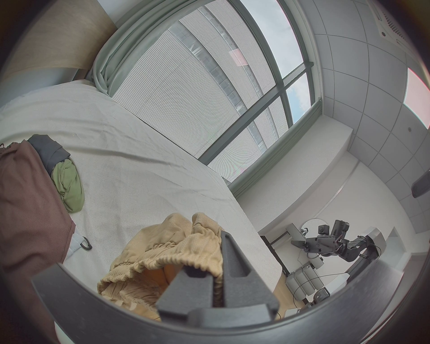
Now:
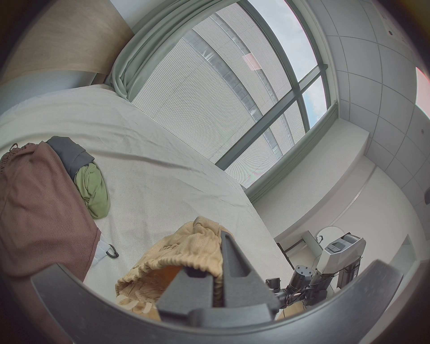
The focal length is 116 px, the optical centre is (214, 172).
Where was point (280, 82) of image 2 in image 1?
[266, 78]
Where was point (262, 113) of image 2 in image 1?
[247, 108]
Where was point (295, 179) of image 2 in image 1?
[278, 174]
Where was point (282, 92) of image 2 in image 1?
[267, 88]
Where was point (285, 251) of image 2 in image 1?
[271, 245]
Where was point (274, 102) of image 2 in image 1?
[259, 98]
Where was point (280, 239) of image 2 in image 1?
[264, 232]
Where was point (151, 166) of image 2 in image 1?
[127, 161]
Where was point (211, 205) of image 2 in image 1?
[190, 199]
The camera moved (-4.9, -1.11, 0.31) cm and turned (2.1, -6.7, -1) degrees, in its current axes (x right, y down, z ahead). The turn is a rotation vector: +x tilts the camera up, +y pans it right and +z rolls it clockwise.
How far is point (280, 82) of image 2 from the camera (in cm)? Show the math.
Match in image 1: (266, 78)
Lens distortion: too large to triangulate
Estimated depth ~ 115.0 cm
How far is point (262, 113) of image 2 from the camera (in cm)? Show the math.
Match in image 1: (247, 108)
Lens distortion: too large to triangulate
Estimated depth ~ 137.4 cm
